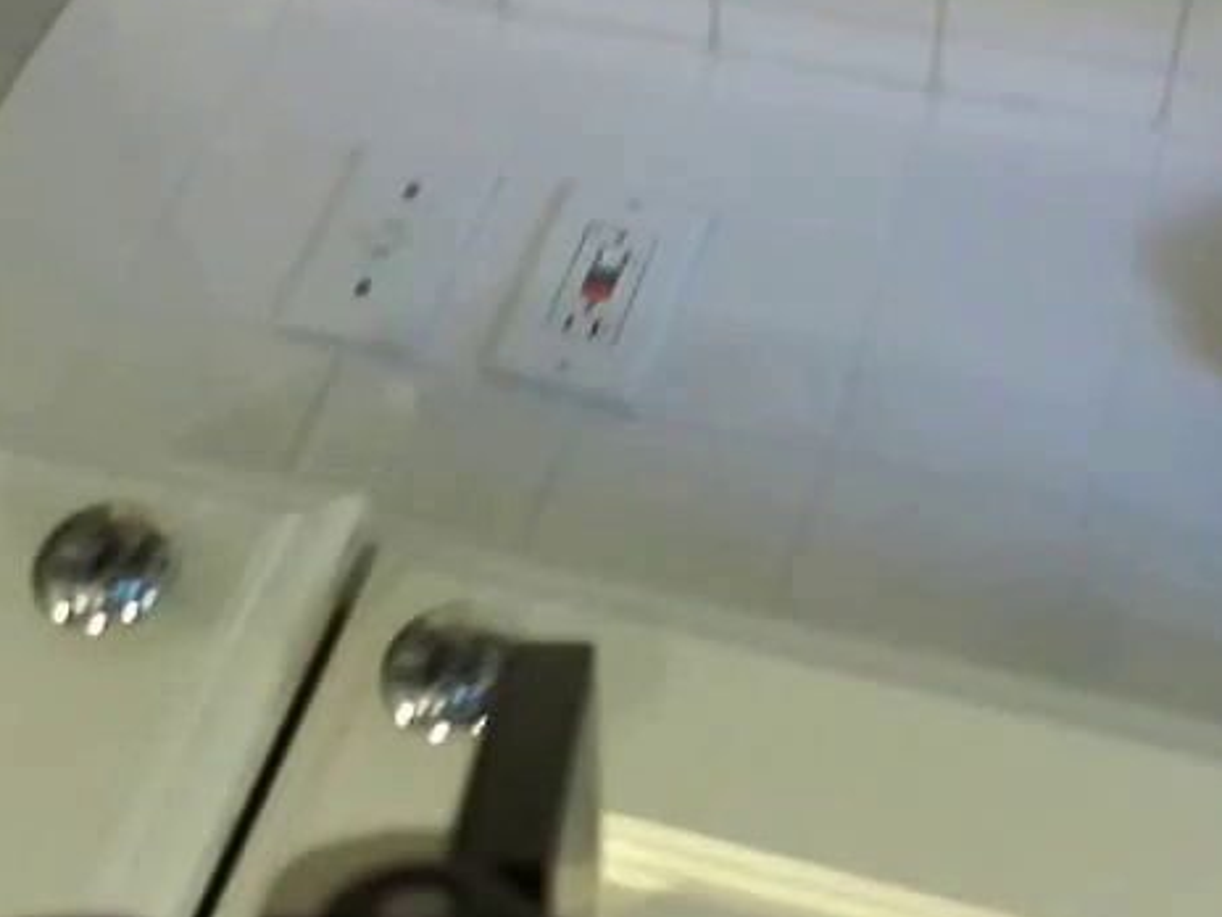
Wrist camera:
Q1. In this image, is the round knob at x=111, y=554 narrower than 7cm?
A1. yep

